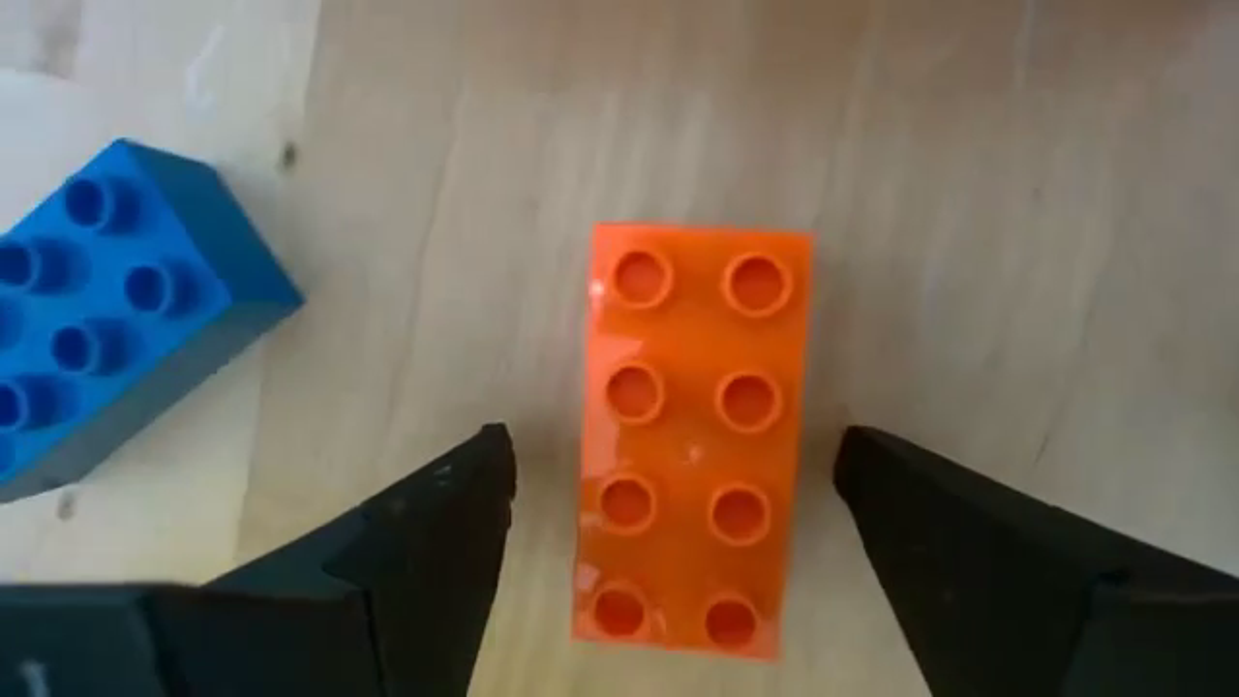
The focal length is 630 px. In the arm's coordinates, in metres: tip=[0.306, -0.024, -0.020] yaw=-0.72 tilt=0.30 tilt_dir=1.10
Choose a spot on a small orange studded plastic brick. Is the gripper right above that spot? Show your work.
Small orange studded plastic brick: pixel (692, 430)
Where the gripper would land: (683, 464)
Error right in the picture ≈ 0.001 m
Error up in the picture ≈ 0.011 m
Picture right, in the arm's axes = (cos(yaw), sin(yaw)) = (cos(-0.72), sin(-0.72)) = (0.752, -0.659)
Picture up, in the arm's axes = (-sin(yaw), cos(yaw)) = (0.659, 0.752)
Move = error right * picture right + error up * picture up = 0.001 * (0.752, -0.659) + 0.011 * (0.659, 0.752) = (0.008, 0.008) m
Goal = tip + move = (0.306, -0.024) + (0.008, 0.008) = (0.314, -0.016) m
Distance to move = sqrt(0.008^2 + 0.008^2) = 0.011 m
Lined up (within 0.02 m)? 0.011 < 0.02, so yes
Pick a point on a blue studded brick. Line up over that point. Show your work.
Blue studded brick: pixel (107, 301)
Where the gripper would land: (683, 464)
Error right in the picture ≈ -0.085 m
Error up in the picture ≈ 0.028 m
Picture right, in the arm's axes = (cos(yaw), sin(yaw)) = (cos(-0.72), sin(-0.72)) = (0.752, -0.659)
Picture up, in the arm's axes = (-sin(yaw), cos(yaw)) = (0.659, 0.752)
Move = error right * picture right + error up * picture up = -0.085 * (0.752, -0.659) + 0.028 * (0.659, 0.752) = (-0.045, 0.077) m
Goal = tip + move = (0.306, -0.024) + (-0.045, 0.077) = (0.261, 0.053) m
Distance to move = sqrt((-0.045)^2 + 0.077^2) = 0.089 m
Lined up to begin with (within 0.02 m)? 0.089 >= 0.02, so no
